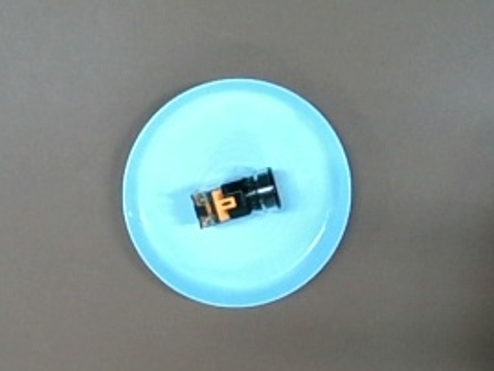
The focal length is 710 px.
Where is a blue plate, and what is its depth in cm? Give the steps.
Pixel: (221, 131)
Endpoints: (123, 192), (349, 192)
Apparent size = 349 − 123 = 226 px
Actual size ≈ 18.4 cm
Depth = focal length × actual size ÷ apparent size = 710 × 18.4 ÷ 226 = 57.8 cm
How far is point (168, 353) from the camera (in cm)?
62.6
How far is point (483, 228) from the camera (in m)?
0.598
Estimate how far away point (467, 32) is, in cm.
56.5
